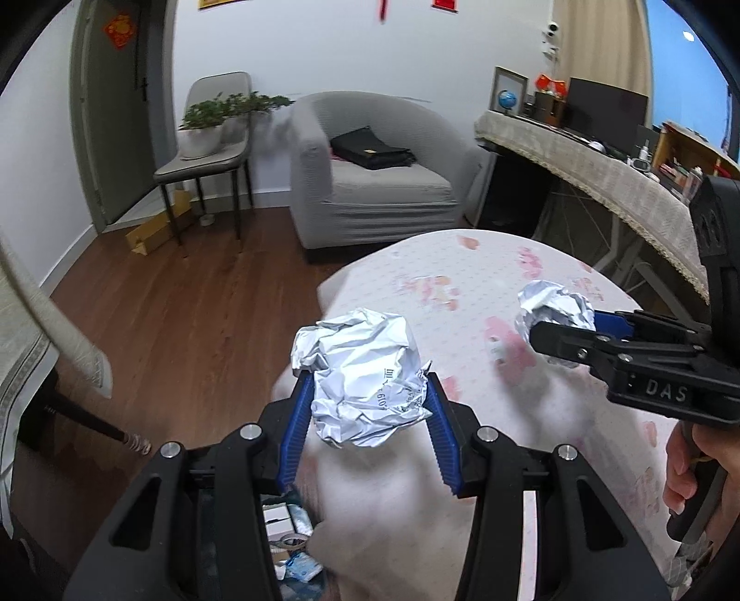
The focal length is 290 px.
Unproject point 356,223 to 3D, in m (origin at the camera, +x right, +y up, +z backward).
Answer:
(-0.039, 0.300, -0.995)

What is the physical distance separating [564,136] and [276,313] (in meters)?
1.334

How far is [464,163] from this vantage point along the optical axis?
0.946 metres

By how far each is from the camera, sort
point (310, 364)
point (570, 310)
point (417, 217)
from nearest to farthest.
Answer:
point (310, 364) < point (570, 310) < point (417, 217)

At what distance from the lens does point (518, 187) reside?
135.1 centimetres

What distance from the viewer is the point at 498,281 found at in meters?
0.289

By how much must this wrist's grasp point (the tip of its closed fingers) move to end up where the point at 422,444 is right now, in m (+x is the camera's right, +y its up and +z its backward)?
(0.034, -0.050, -0.027)

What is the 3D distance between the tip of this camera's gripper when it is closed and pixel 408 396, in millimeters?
34

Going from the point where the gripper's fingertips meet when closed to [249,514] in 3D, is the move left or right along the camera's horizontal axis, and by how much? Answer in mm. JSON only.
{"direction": "left", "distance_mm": 25}

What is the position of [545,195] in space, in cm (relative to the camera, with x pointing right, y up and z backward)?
(107.4, 67.0, -137.9)

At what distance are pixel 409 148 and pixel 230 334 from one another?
1088 mm

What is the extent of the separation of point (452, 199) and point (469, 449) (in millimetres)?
1126

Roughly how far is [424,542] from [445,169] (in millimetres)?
1186

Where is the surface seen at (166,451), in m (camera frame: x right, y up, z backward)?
(-0.058, -0.042, -0.058)

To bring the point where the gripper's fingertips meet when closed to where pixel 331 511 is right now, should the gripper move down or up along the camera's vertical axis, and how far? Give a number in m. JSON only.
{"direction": "down", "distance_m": 0.076}

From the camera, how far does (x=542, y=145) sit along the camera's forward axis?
93.1cm

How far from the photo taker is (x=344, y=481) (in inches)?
5.41

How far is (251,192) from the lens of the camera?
136.4 cm

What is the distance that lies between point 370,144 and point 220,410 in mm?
1170

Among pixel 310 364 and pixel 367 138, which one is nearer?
pixel 310 364

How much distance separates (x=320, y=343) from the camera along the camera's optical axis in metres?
0.112

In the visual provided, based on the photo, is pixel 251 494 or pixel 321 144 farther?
pixel 321 144

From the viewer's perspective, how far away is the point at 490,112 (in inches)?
48.23

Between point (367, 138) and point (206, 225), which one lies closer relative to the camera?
point (367, 138)

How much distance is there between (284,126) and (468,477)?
159.5 cm

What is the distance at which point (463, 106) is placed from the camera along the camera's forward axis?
1.258m

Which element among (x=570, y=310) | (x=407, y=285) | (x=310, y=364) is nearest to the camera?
(x=310, y=364)
